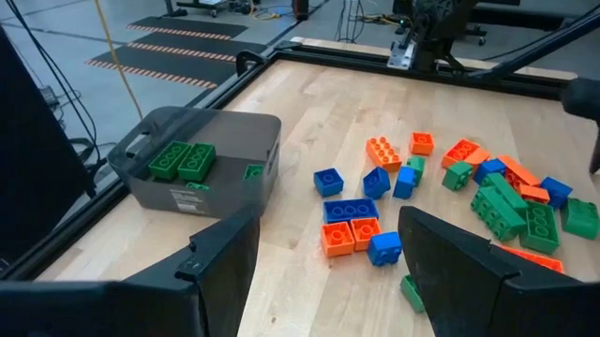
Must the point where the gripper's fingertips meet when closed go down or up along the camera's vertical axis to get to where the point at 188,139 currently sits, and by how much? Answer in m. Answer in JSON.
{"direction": "up", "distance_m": 0.070}

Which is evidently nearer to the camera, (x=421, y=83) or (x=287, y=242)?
(x=287, y=242)

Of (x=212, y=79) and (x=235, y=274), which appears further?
(x=212, y=79)

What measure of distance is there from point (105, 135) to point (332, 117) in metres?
1.862

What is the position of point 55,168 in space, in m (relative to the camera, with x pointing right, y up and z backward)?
(-1.108, 0.011, -1.350)

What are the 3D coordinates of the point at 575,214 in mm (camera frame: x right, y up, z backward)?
(341, -54, -376)

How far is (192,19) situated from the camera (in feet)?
12.092

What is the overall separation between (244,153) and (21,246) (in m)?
1.331

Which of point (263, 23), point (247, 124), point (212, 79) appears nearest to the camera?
point (247, 124)

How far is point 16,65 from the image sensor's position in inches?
45.33

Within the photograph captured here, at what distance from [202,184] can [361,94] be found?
392 millimetres

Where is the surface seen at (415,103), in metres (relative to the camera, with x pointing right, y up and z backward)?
(0.233, 0.140, -0.623)

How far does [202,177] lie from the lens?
44.6 centimetres

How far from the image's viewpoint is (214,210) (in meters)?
0.381

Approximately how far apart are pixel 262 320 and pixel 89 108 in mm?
2449

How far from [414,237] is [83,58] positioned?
140.76 inches

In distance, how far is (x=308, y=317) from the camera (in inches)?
11.90

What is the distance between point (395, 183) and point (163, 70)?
2701mm

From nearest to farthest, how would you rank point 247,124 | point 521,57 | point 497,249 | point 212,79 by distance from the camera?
point 497,249
point 247,124
point 521,57
point 212,79

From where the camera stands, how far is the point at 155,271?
2.39 inches

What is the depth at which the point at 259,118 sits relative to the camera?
0.435 m

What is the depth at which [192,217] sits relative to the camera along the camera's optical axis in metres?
0.398

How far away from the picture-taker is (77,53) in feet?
9.498

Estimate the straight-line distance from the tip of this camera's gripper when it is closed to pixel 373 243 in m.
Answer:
0.242

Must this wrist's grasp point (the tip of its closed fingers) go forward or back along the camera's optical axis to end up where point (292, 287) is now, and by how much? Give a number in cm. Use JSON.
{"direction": "forward", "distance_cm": 21.6}

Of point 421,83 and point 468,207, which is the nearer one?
point 468,207

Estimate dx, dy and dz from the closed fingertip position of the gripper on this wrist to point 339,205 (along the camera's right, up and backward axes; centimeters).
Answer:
(3.8, -2.5, -28.1)
